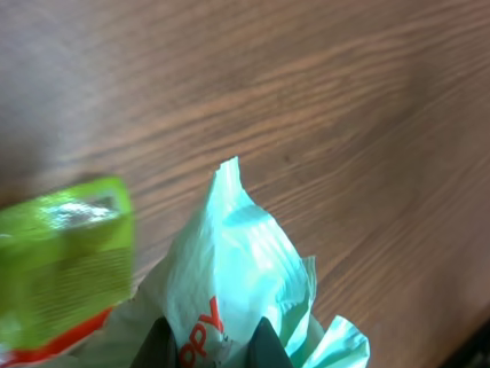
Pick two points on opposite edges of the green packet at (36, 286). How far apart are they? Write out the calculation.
Real size ≈ 8.2 cm
Edges: (12, 206), (53, 339)
Apparent size = sqrt((53 - 12)^2 + (339 - 206)^2) = 139 px
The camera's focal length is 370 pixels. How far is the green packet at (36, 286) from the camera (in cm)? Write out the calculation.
Distance = focal length * real size / apparent size = 370 * 8.2 / 139 = 21.8 cm
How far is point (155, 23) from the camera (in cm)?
22.5
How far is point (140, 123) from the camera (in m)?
0.230
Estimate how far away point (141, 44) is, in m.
0.224
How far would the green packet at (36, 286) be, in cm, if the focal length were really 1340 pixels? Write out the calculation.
Distance = focal length * real size / apparent size = 1340 * 8.2 / 139 = 79.1 cm
